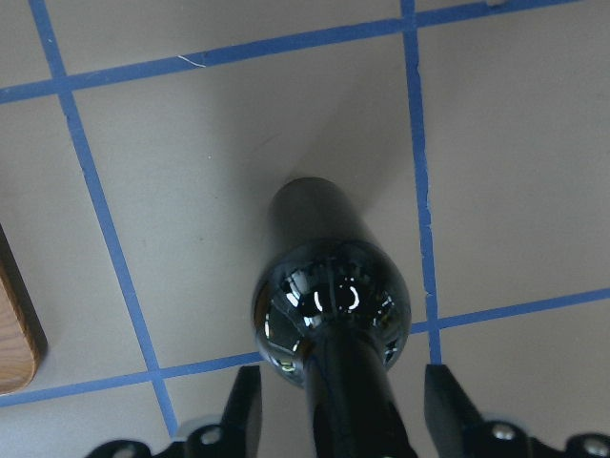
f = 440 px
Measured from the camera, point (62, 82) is 303 mm away.
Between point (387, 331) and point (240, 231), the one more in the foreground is point (387, 331).
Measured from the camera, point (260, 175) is 331 mm away.
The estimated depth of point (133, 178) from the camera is 326 mm.
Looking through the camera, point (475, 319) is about 380 mm away.
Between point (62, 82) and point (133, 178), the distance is 79 mm.
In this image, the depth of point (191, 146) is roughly 322 mm.
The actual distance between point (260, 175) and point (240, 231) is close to 47 mm.
